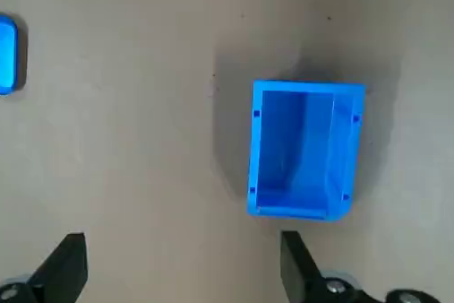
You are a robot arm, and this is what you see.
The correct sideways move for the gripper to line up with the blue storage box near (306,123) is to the right.
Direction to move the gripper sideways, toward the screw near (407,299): right.
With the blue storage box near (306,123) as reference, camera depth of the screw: closer.
